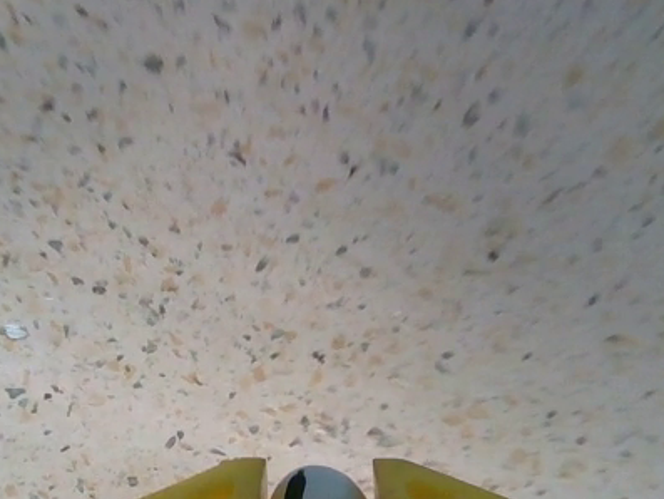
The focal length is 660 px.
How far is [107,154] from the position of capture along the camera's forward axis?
5.11 inches

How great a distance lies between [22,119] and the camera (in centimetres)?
12.9

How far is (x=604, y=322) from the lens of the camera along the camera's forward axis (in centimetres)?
13.3

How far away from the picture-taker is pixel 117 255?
133 millimetres

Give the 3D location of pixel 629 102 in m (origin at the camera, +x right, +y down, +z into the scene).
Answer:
(0.057, -0.028, 0.127)

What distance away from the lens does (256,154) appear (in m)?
0.13

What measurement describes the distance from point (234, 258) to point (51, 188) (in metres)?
0.04

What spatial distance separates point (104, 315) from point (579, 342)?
98mm

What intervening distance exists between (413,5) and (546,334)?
0.07 metres

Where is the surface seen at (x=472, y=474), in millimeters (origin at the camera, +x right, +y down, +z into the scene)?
(29, 47, 138)

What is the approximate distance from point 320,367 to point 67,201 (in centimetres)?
6.2

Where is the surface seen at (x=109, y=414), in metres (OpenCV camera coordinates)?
(-0.047, 0.035, 0.138)

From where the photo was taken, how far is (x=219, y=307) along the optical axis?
0.13m

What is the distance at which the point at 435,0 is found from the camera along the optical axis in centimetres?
12.5

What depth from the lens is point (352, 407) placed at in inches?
5.38

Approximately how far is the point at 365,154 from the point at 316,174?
10mm

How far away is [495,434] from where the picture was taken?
5.39 inches

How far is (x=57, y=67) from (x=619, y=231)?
116 mm
